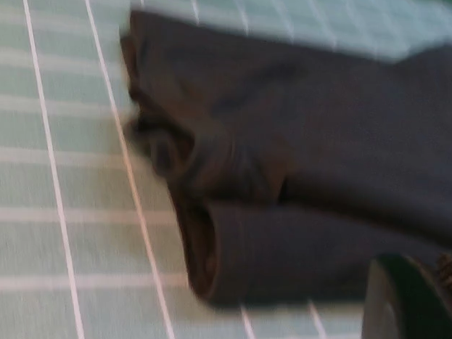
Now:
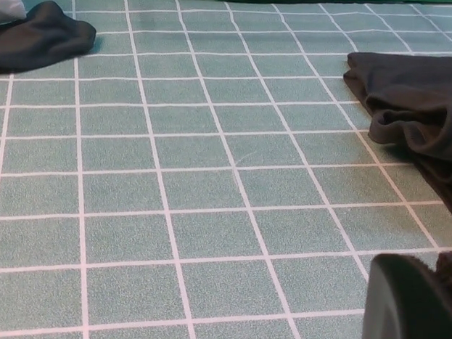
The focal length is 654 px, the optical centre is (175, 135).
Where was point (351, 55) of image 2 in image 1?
[134, 11]
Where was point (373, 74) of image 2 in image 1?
[148, 42]
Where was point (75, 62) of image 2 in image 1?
out of view
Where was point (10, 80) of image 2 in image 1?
out of view
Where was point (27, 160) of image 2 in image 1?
out of view
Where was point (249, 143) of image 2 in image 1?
out of view
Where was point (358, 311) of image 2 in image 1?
out of view
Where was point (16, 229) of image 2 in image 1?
out of view
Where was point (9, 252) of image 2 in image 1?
out of view
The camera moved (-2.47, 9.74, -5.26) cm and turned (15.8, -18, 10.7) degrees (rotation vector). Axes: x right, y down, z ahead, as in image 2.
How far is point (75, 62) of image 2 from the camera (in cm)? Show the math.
In image 1: out of view, so can't triangulate
Depth by eye ≈ 51.0 cm
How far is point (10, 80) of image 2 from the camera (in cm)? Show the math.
In image 1: out of view, so can't triangulate
Depth by eye ≈ 48.2 cm
